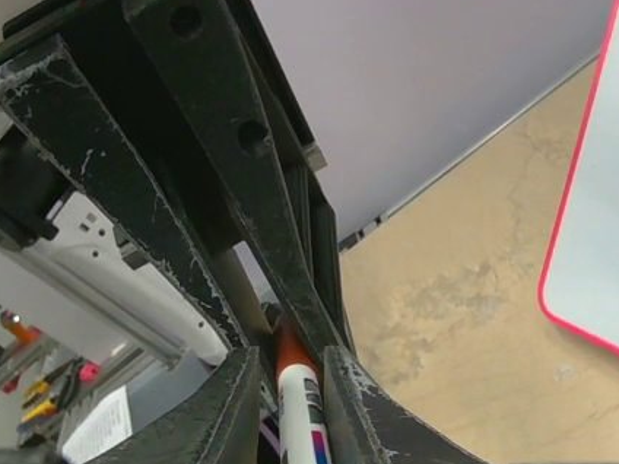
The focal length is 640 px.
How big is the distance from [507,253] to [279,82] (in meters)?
0.487

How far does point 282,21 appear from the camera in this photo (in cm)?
73.4

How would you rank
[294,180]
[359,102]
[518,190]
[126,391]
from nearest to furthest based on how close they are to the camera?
[294,180]
[518,190]
[359,102]
[126,391]

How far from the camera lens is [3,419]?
5.162 ft

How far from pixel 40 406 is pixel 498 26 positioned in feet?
3.737

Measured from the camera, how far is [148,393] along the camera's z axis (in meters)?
0.971

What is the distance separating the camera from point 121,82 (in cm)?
16.4

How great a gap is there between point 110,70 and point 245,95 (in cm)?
3.6

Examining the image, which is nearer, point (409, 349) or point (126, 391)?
point (409, 349)

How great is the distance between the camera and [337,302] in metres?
0.198

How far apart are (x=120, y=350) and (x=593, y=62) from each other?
32.55 inches

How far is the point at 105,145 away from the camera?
0.516 feet

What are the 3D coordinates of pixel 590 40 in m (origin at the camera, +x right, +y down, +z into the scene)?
(0.347, -0.237, 0.793)

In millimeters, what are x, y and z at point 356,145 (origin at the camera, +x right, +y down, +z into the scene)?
(61, -113, 833)

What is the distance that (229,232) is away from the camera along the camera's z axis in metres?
0.191

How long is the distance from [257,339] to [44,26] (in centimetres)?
9.6

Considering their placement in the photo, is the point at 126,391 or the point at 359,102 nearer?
the point at 359,102

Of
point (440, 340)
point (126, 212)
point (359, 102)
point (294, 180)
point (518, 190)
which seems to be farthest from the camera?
point (359, 102)

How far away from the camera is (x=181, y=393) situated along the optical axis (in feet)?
2.969

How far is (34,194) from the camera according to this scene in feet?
1.695

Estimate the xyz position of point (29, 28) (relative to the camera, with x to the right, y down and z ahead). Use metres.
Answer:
(-0.068, -0.049, 0.153)

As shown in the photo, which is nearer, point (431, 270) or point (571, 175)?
point (571, 175)

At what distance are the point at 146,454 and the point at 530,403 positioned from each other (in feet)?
1.614
